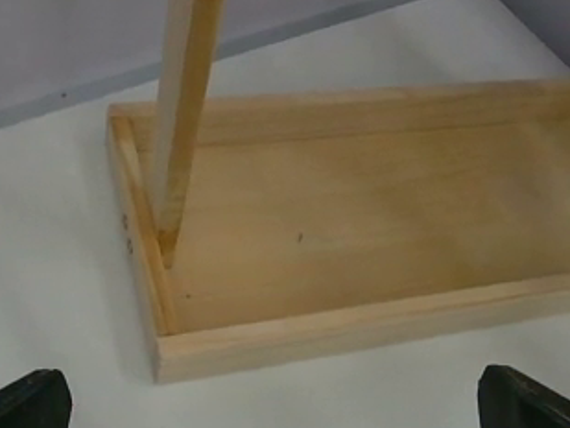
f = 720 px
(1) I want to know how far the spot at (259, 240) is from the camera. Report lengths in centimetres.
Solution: 62.0
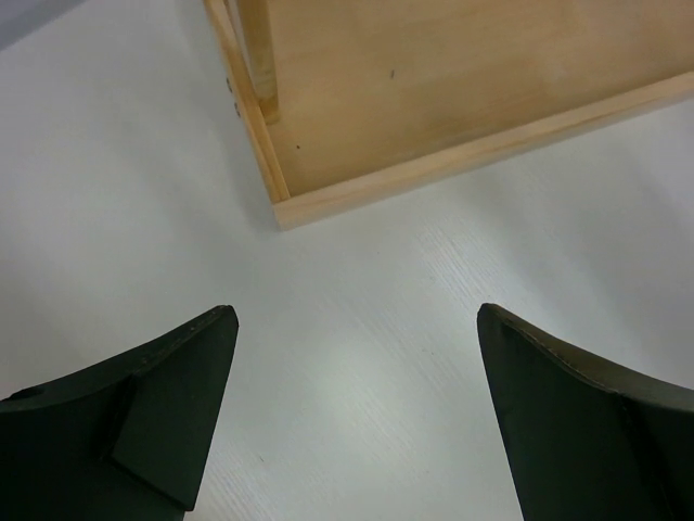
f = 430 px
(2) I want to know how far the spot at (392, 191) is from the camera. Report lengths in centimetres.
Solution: 38.3
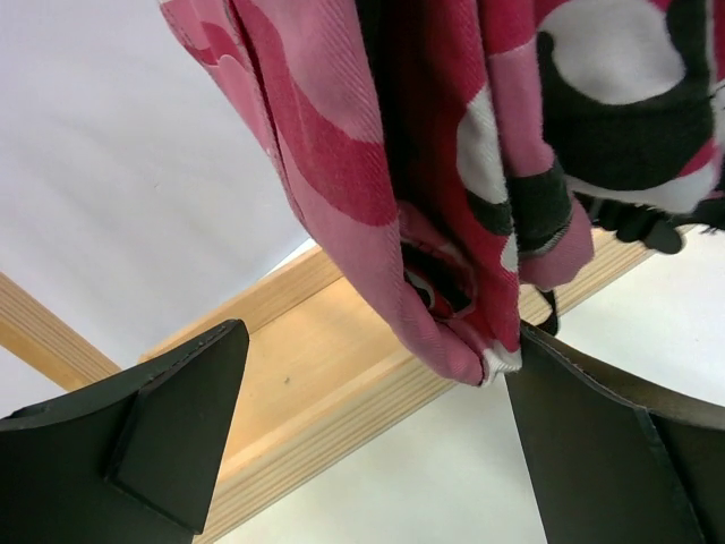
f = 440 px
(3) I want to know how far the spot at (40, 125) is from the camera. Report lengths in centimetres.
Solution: 47.2
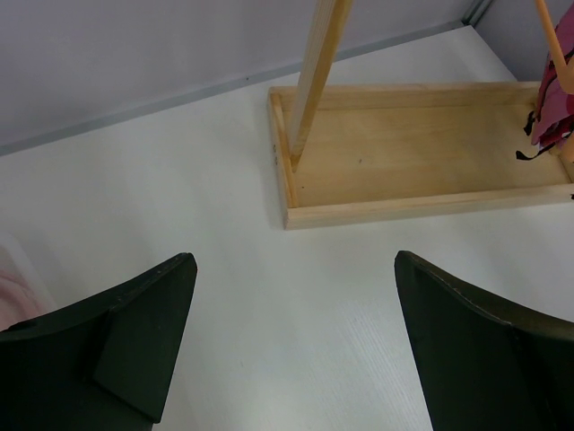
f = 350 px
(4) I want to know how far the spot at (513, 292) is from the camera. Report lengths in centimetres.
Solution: 55.7
